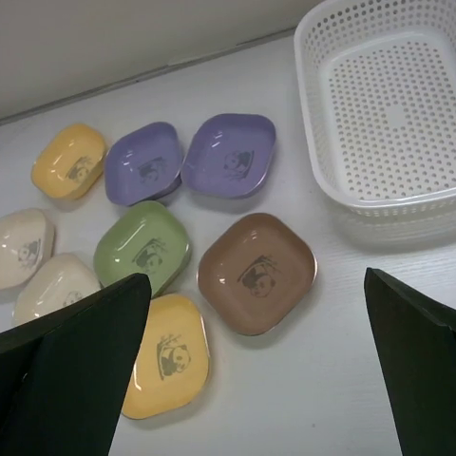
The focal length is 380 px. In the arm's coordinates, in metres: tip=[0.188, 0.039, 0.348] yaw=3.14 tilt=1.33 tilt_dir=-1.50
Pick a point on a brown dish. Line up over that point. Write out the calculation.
Brown dish: at (256, 272)
Where the gripper would land: (353, 364)
Offset right in the image ≈ -0.116 m
Offset up in the image ≈ 0.123 m
Image right, in the arm's axes = (cos(yaw), sin(yaw)) = (cos(3.14), sin(3.14)) = (-1.000, 0.002)
Image up, in the arm's axes = (-sin(yaw), cos(yaw)) = (-0.002, -1.000)
Move = offset right × image right + offset up × image up = -0.116 × (-1.000, 0.002) + 0.123 × (-0.002, -1.000) = (0.116, -0.123) m
Target = tip + move = (0.188, 0.039) + (0.116, -0.123) = (0.304, -0.084) m
Distance to move = √(0.116² + (-0.123)²) = 0.169 m
Lined up before the move (within 0.02 m)? 0.169 ≥ 0.02, so no
